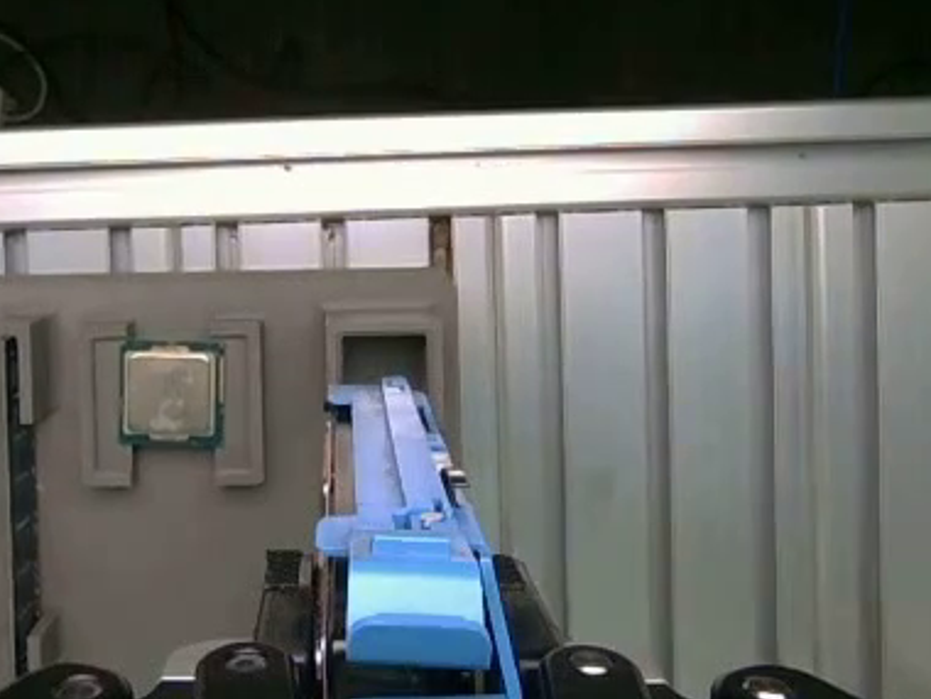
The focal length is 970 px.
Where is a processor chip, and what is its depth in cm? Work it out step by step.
Pixel: (172, 381)
Edge pixels: (170, 442), (173, 344)
Span in pixels = √((173 - 170)² + (442 - 344)²) = 98 px
Physical span ≈ 3.5 cm
Depth = focal length × physical span / span in pixels = 970 × 3.5 / 98 = 34.6 cm
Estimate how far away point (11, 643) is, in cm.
33.6
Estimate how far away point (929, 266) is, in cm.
36.5
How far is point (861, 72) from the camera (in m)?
1.206
